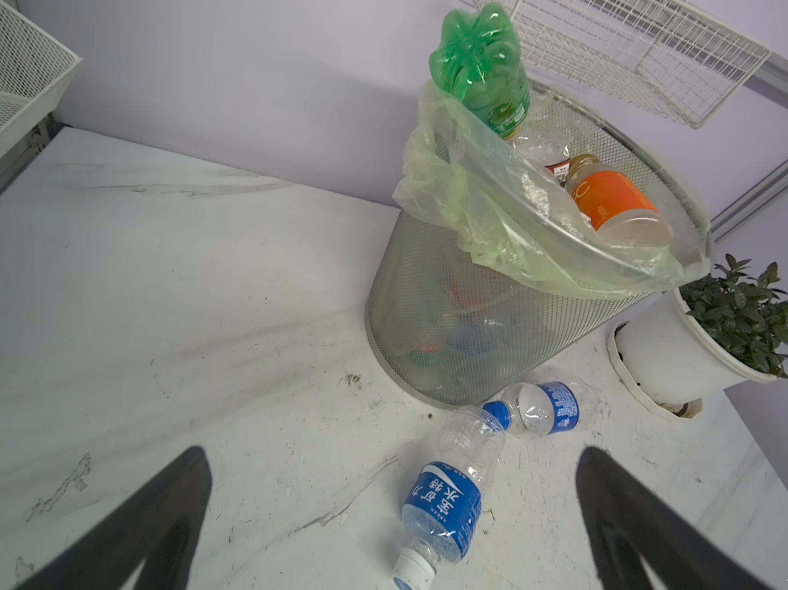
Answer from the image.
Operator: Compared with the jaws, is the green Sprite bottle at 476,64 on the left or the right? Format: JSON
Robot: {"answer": "right"}
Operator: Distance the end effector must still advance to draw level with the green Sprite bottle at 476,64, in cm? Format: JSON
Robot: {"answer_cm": 21.2}
